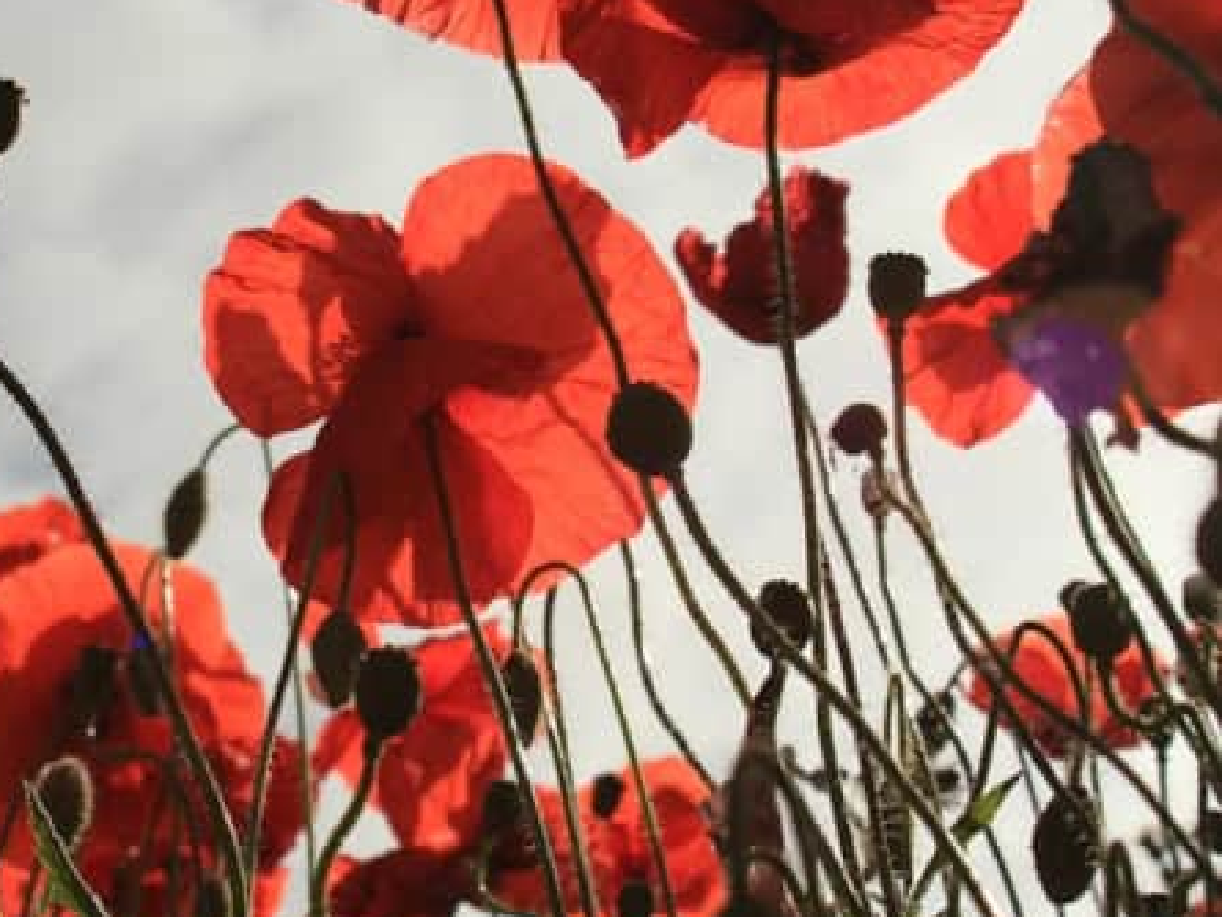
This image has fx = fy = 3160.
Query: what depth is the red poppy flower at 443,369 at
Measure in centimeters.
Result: Around 47.4 cm.
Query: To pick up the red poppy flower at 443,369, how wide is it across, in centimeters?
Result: Somewhere near 7.1 cm.
